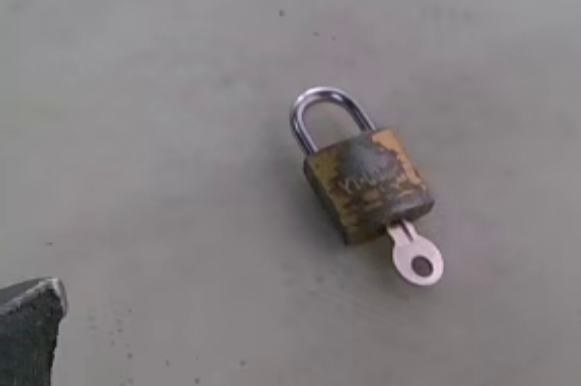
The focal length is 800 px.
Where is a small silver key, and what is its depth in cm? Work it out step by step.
Pixel: (411, 253)
Opposite edges: (410, 222), (422, 285)
Apparent size = sqrt((422 - 410)^2 + (285 - 222)^2) = 64 px
True size: about 1.6 cm
Distance from the camera = focal length * true size / apparent size = 800 * 1.6 / 64 = 20.0 cm
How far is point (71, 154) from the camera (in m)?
0.200
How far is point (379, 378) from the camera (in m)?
0.178
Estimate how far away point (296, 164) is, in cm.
20.4
